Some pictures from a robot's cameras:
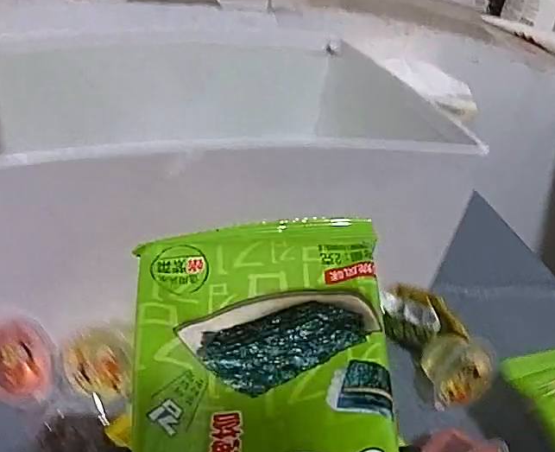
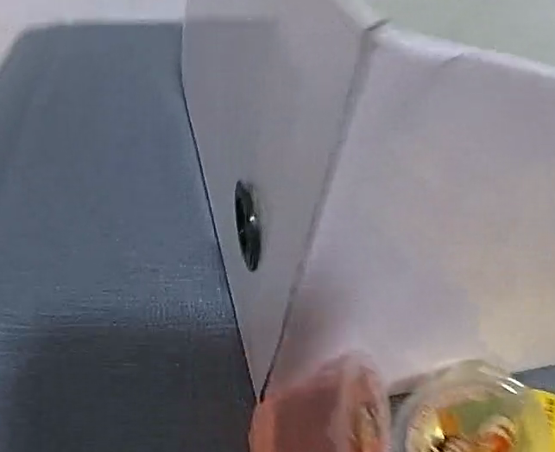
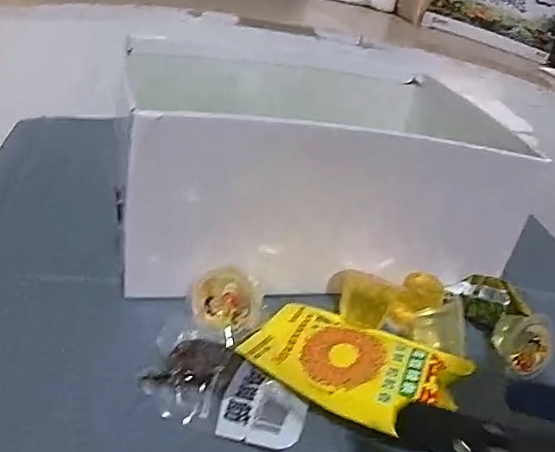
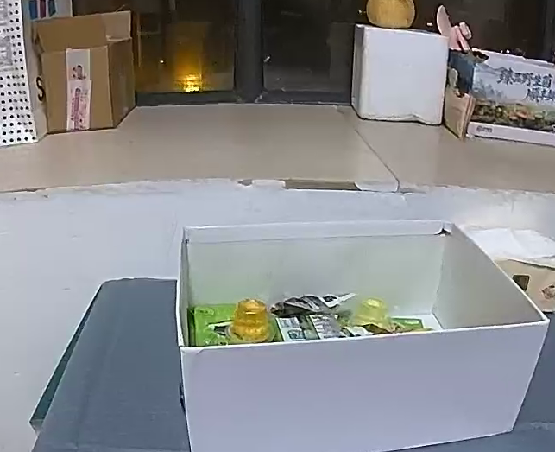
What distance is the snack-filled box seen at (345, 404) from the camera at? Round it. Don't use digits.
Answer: Thirty-seven centimetres
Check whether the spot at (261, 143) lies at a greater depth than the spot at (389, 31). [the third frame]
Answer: Nope
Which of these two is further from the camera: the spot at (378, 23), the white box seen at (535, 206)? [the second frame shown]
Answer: The white box seen at (535, 206)
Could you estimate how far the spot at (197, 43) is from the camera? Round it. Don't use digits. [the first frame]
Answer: Forty centimetres
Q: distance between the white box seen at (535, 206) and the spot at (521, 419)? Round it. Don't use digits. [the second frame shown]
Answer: Seven centimetres
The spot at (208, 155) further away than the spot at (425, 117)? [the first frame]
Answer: Nope
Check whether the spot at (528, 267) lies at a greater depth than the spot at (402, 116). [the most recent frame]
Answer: Nope
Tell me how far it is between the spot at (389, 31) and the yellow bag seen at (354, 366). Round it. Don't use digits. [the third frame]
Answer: Fifty-five centimetres
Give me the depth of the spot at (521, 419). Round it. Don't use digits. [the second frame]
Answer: Fourteen centimetres
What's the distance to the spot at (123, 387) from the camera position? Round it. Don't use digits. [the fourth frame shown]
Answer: Forty-seven centimetres
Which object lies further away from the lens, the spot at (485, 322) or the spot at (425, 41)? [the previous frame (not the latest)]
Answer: The spot at (425, 41)
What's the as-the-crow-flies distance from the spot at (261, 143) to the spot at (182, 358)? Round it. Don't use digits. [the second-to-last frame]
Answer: Twelve centimetres
